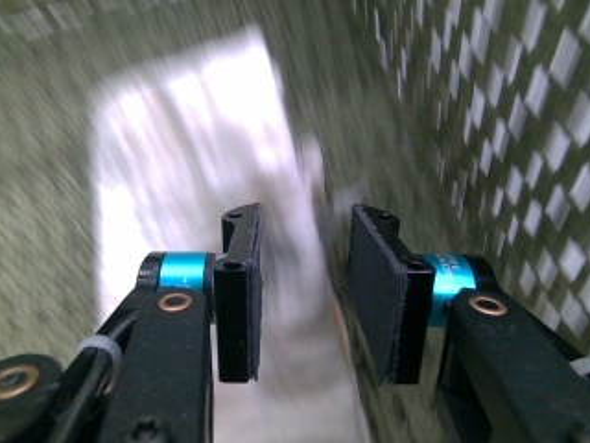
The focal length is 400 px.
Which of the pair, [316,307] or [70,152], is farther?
[70,152]

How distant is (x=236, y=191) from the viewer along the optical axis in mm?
156

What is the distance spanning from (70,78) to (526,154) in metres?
0.185

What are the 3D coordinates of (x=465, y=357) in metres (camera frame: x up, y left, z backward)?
(-0.022, -0.027, -0.066)

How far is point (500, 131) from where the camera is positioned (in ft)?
0.382

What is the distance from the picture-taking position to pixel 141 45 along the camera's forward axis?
18.3 cm

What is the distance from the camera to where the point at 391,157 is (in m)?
0.161

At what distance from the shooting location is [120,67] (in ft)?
0.587

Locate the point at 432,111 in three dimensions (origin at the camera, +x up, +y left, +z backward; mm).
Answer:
(41, -51, -152)

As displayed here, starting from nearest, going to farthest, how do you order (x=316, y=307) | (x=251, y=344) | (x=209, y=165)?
1. (x=251, y=344)
2. (x=316, y=307)
3. (x=209, y=165)

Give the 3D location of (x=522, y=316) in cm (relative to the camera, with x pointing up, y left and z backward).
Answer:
(-1.6, -3.8, -6.9)

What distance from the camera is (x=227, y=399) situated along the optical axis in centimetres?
12.9

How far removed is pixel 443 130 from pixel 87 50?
0.535 feet

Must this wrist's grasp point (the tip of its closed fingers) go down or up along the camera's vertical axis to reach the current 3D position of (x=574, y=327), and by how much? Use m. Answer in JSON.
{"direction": "down", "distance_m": 0.021}

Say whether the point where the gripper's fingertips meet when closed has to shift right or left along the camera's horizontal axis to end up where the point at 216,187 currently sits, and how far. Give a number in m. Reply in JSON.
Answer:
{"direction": "left", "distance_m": 0.033}

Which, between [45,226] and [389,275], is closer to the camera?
[389,275]

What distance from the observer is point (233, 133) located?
0.540 ft

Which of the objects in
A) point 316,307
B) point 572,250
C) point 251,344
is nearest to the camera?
point 251,344

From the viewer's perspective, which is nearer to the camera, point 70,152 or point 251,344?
point 251,344

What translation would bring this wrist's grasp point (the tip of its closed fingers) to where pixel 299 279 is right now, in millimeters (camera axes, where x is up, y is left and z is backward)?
(-13, 0, -29)

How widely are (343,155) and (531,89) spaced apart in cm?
7.2

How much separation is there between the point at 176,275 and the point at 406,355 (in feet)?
0.158

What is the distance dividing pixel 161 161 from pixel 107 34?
0.257ft

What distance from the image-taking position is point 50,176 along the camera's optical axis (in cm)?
16.0

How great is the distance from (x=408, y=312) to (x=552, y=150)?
58mm

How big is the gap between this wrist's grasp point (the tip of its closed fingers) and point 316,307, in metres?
0.035

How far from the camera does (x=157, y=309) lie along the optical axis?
67 mm
